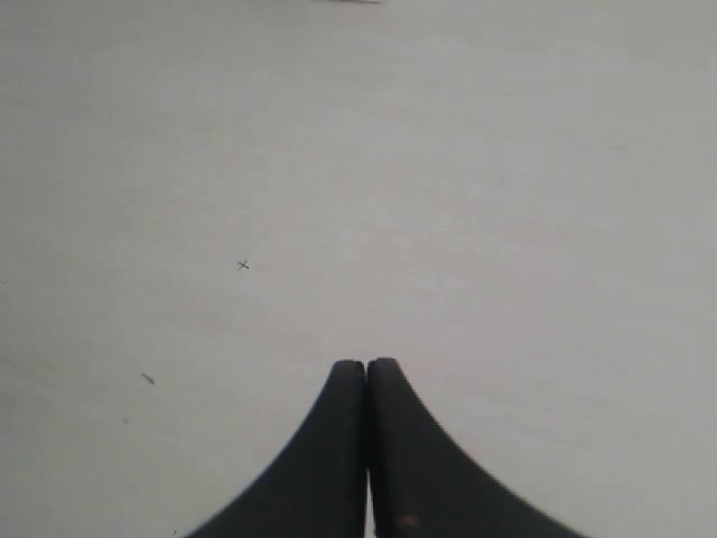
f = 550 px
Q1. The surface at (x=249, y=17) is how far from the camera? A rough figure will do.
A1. 510 mm

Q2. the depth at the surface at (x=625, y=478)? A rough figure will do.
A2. 323 mm

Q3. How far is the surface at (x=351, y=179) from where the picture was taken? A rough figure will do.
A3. 431 mm

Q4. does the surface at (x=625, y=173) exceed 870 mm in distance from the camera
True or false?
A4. false

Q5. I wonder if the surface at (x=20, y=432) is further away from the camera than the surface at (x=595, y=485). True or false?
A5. true

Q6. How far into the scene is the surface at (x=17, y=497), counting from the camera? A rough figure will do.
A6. 398 mm

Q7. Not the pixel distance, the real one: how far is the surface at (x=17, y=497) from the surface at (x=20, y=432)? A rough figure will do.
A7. 45 mm

